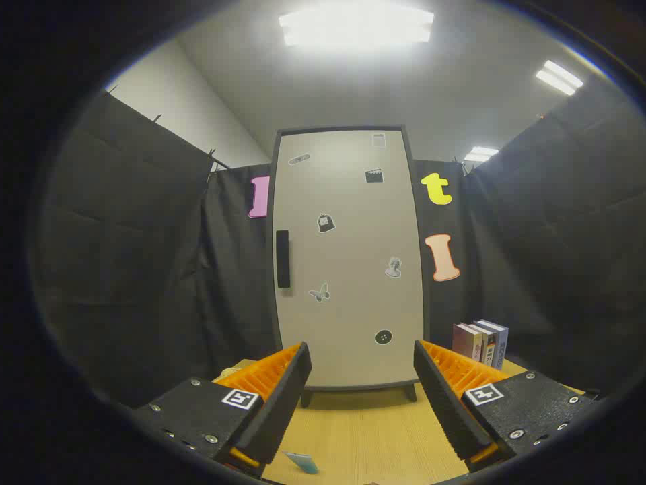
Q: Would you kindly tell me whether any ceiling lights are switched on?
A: Yes, they are on.
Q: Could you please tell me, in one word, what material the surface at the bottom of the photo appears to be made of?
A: Wood
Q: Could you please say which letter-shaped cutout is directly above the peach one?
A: The yellow letter-shaped cutout is directly above the peach one.
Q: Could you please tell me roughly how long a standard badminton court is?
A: A standard badminton court is about 13.4 metres long.
Q: So how far away from us is the dark vertical handle @ 282,259 in this picture? Reply in plain English.
A: That's 20.1 in.
